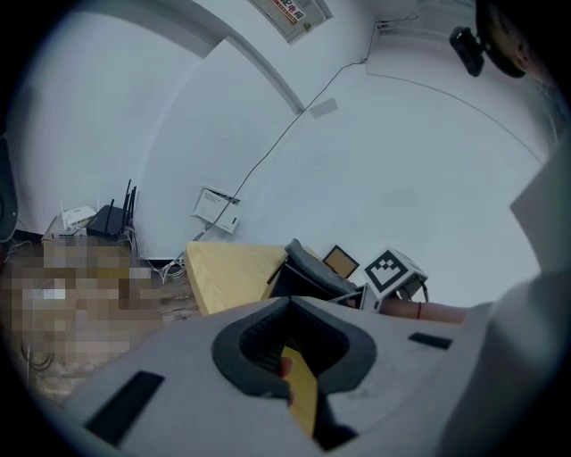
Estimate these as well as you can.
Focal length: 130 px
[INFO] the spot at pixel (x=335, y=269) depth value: 62.5 cm.
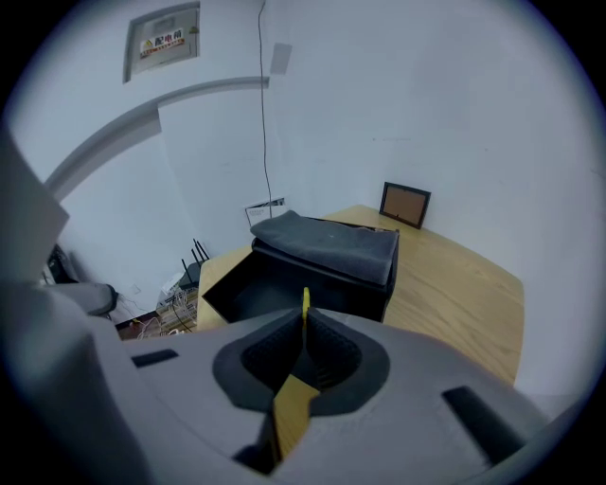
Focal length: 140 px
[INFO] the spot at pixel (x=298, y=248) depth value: 21.5 cm.
